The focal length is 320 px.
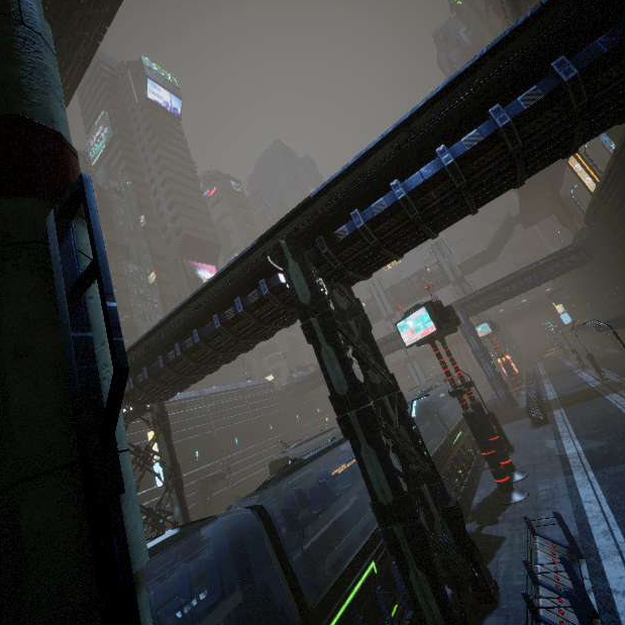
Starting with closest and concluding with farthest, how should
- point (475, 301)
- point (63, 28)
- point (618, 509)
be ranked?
point (618, 509), point (63, 28), point (475, 301)

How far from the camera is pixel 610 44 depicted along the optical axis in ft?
21.4

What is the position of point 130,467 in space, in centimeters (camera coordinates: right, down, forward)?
(-159, 136, 282)

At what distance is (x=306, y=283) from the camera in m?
10.3

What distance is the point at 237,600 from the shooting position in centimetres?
703

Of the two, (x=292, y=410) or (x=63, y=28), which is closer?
(x=63, y=28)

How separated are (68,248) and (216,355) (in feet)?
38.1

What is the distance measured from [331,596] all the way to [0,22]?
1279cm

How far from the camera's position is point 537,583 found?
7913 millimetres

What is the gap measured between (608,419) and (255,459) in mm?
33025

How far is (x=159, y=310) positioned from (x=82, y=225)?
54647 mm

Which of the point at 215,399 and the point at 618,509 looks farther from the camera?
the point at 215,399

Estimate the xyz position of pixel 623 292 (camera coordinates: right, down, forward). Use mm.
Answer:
(27591, -1834, 28826)

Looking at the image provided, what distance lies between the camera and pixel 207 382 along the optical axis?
53.8 m

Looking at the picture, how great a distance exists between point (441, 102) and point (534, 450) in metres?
19.8

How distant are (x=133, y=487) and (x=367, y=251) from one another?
28.1ft

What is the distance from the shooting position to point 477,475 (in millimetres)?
18073

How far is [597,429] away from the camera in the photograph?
1844cm

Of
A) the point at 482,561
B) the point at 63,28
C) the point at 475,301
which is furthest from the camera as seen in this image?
the point at 475,301

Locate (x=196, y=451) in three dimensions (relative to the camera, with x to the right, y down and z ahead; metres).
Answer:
(-12.05, 14.39, 33.49)

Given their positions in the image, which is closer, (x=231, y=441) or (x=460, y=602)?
(x=460, y=602)

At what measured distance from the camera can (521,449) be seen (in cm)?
2006

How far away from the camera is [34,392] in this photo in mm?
2498
